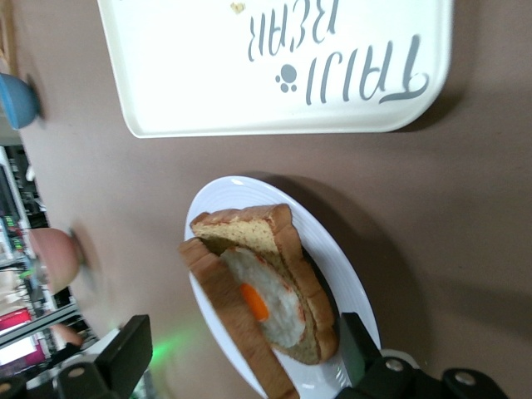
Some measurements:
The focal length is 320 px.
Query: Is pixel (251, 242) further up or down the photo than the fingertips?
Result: Up
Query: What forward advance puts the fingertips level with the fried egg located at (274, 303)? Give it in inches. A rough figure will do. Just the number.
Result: 3
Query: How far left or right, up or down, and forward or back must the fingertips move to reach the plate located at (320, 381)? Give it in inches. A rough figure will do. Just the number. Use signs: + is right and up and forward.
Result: [2, -4, 3]
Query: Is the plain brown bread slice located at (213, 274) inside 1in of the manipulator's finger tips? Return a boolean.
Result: False
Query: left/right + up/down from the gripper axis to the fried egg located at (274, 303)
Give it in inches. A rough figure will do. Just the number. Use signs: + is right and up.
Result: [1, -1]
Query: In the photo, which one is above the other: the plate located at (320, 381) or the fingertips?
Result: The fingertips
